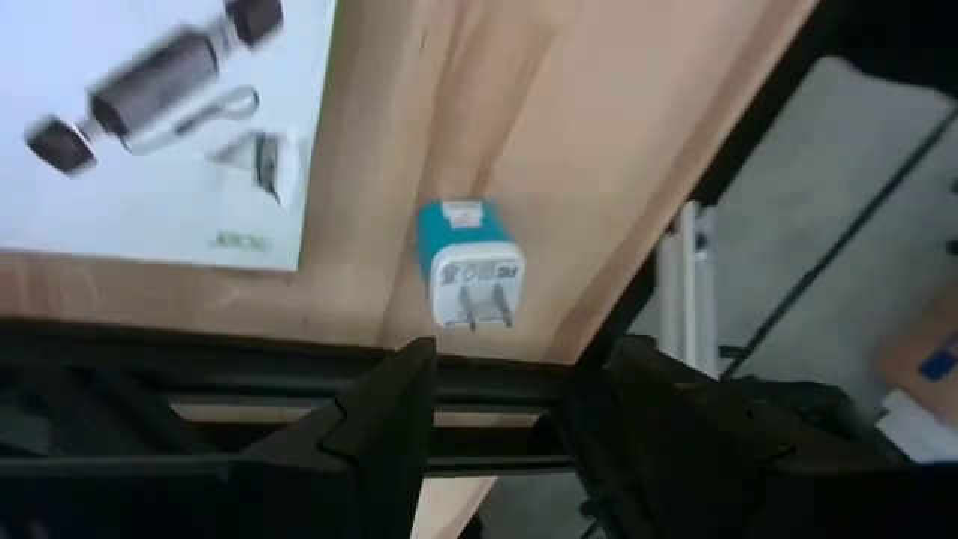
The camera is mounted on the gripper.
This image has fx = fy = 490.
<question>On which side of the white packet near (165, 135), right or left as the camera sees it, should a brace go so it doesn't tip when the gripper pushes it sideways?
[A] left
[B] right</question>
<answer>A</answer>
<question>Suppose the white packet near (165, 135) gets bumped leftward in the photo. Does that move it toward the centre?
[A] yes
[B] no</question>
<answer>B</answer>
